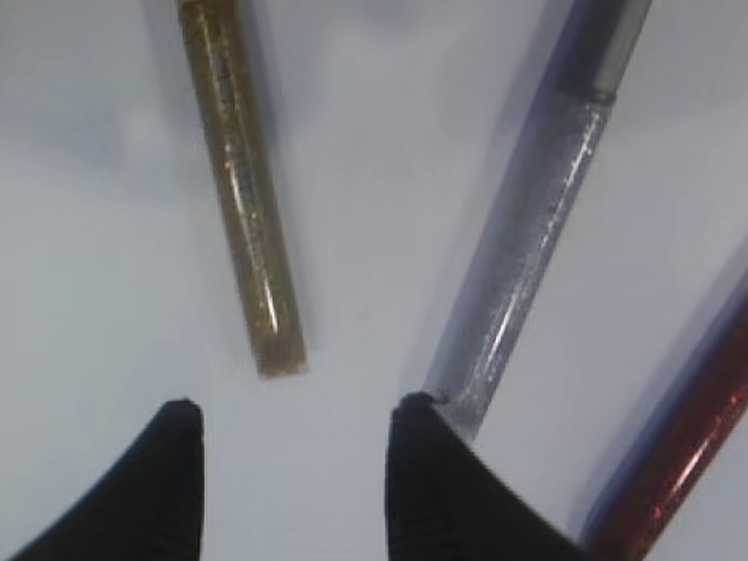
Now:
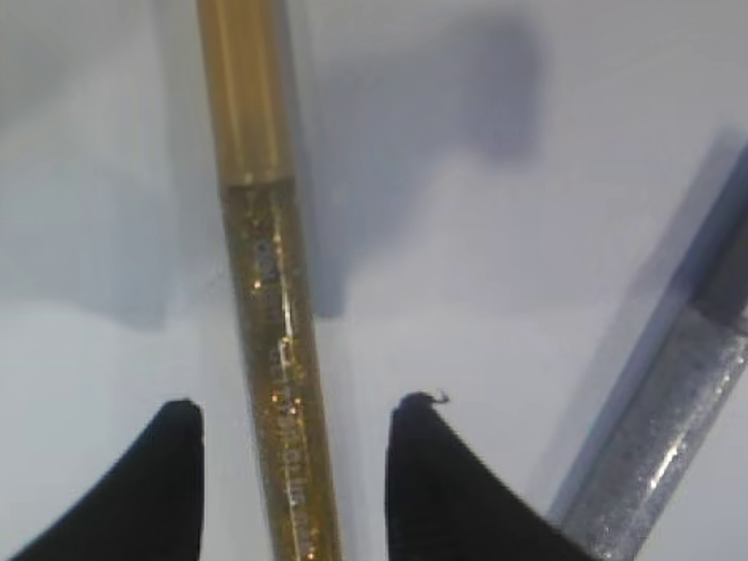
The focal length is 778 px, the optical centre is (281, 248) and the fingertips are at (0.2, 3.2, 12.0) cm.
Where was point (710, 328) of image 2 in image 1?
[571, 102]
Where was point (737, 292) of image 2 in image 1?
[588, 68]
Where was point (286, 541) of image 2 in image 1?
[252, 300]
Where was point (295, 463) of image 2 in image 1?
[254, 230]
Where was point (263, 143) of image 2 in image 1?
out of view
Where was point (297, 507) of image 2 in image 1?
[259, 269]
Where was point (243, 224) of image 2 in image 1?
[197, 32]
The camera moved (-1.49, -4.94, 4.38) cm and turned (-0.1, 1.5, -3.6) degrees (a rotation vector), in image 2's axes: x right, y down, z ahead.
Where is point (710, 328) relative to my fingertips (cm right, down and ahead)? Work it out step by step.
Match in image 1: (571, 102)
Lens distortion: small
With the camera's turn undone = (571, 102) rotated by (0.1, -1.5, 3.6) degrees = (557, 120)
Disparity in y = 120 - 328 = -208 px
Pixels from centre = 120 - 248 = -128 px
Depth = (focal length * move down - pixels from centre * move ahead) / disparity = (778 * (-4.94) - (-128) * 4.38) / (-208) = (-3843.32 - (-560.64)) / (-208) = -3282.68 / (-208) = 15.8 cm
Right of the camera = (x - centre x) * depth / focal length = (710 - 281) * 15.8 / 778 = 8.7 cm
Down from the camera = (y - centre y) * depth / focal length = (328 - 248) * 15.8 / 778 = 1.6 cm
Offset = (right, down, depth) - fingertips = (8.7, 1.6, 15.8) - (0.2, 3.2, 12.0) = (8.5, -1.6, 3.8) cm
Between the fingers? no
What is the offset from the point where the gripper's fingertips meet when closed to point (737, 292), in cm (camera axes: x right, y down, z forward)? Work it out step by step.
Match in image 1: (588, 68)
Lens distortion: small
With the camera's turn undone = (588, 68) rotated by (0.1, -1.5, 3.6) degrees = (575, 87)
Disparity in y = 87 - 292 = -205 px
Pixels from centre = 87 - 248 = -161 px
Depth = (focal length * move down - pixels from centre * move ahead) / disparity = (778 * (-4.94) - (-161) * 4.38) / (-205) = (-3843.32 - (-705.18)) / (-205) = -3138.14 / (-205) = 15.3 cm
Right of the camera = (x - centre x) * depth / focal length = (737 - 281) * 15.3 / 778 = 9.0 cm
Down from the camera = (y - centre y) * depth / focal length = (292 - 248) * 15.3 / 778 = 0.9 cm
Offset = (right, down, depth) - fingertips = (9.0, 0.9, 15.3) - (0.2, 3.2, 12.0) = (8.8, -2.3, 3.3) cm
Between the fingers? no
